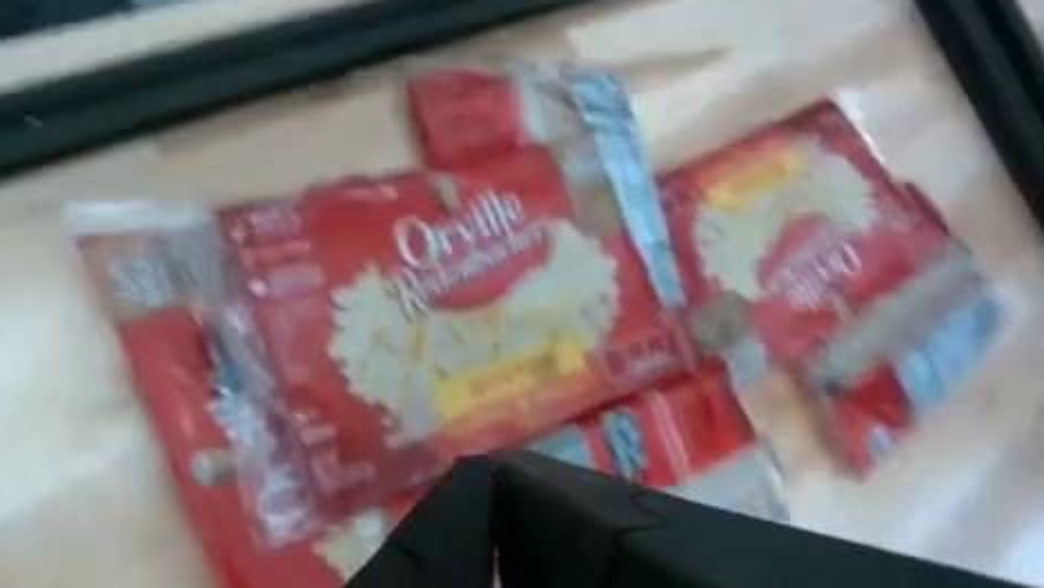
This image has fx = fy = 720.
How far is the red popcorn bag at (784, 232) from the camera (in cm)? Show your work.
True size ≈ 9.9 cm
Opposite edges: (720, 149), (852, 320)
Size in the image = √((852 − 720)² + (320 − 149)²) = 216 px
Depth = focal length × true size / size in the image = 720 × 9.9 / 216 = 33.0 cm
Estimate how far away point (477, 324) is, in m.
0.249
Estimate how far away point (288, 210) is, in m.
0.235
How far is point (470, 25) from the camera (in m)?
0.290
